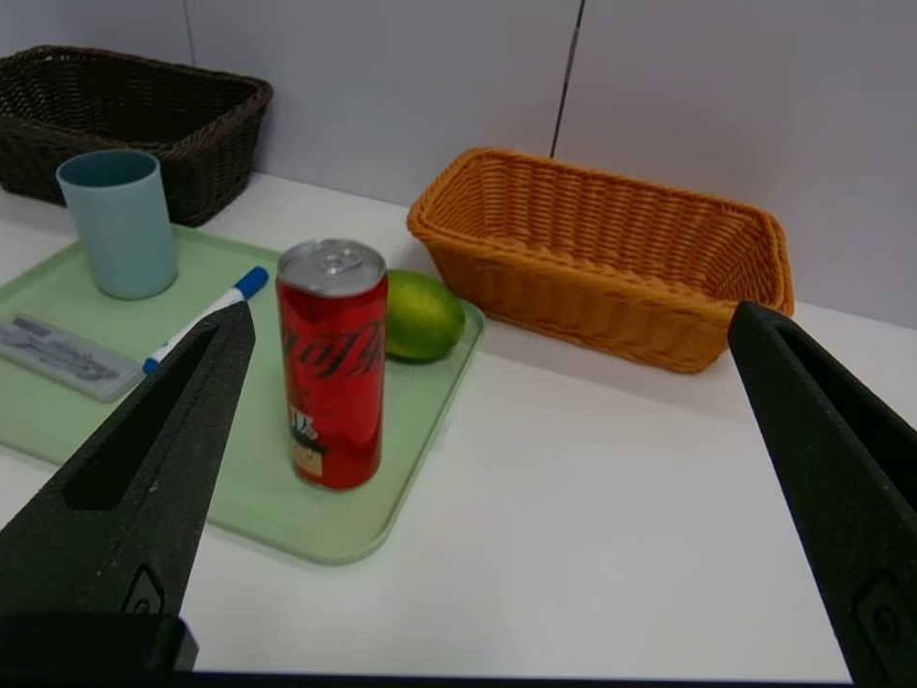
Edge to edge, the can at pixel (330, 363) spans 2 in.
